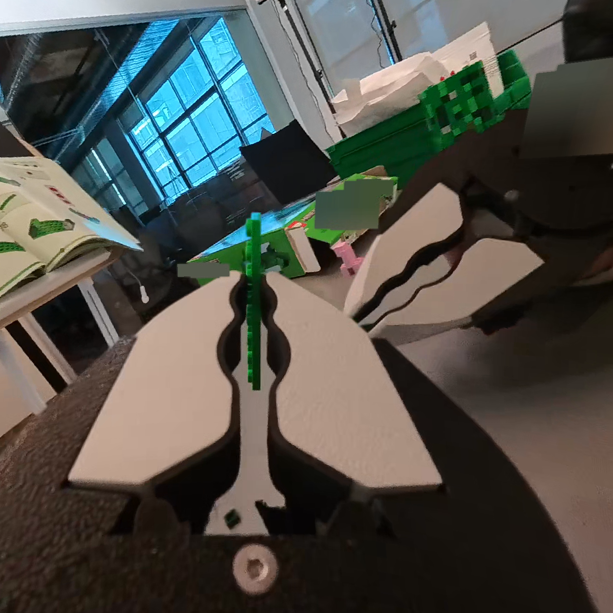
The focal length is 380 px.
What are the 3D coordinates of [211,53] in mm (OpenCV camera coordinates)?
(-1185, -3086, 4507)

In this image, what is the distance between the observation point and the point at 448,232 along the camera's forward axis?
20.9cm

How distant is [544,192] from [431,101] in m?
0.340

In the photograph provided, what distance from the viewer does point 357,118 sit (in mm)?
702

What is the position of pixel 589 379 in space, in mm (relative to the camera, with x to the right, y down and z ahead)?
(131, 35, 204)

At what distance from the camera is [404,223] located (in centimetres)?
21.6

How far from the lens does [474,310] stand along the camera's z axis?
196 mm

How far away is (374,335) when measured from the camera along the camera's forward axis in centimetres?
21.0

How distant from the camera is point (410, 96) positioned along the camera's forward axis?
0.624m

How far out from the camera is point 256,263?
0.411 ft

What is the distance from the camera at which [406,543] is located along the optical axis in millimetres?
59

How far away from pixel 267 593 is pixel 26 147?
0.637 metres

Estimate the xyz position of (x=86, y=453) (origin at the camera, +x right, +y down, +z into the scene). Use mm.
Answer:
(-39, 26, 63)

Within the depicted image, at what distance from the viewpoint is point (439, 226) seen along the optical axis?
211mm
